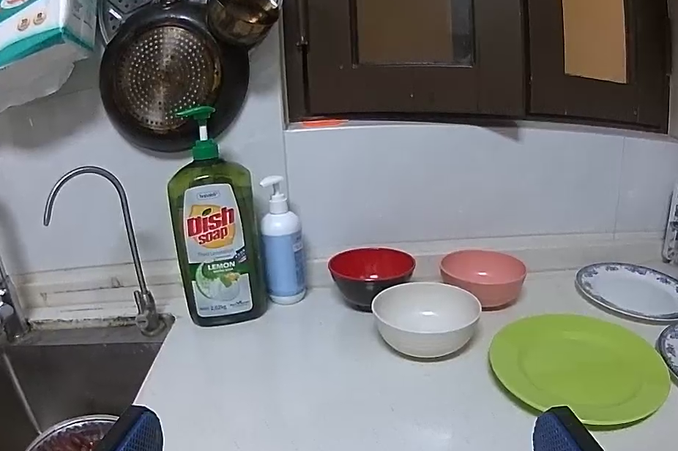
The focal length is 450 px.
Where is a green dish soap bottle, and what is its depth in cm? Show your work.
Pixel: (212, 205)
Edges: (172, 221), (254, 208)
Size in pixels = sqrt((254 - 172)^2 + (221 - 208)^2) = 83 px
Physical size ≈ 10.7 cm
Depth = focal length * physical size / size in pixels = 450 * 10.7 / 83 = 58.0 cm
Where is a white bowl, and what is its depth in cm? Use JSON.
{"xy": [427, 320], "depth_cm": 56.7}
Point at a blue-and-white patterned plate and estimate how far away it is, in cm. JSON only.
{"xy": [643, 294], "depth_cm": 62.3}
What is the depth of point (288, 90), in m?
0.652
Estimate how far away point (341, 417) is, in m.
0.423
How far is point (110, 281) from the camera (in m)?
0.672
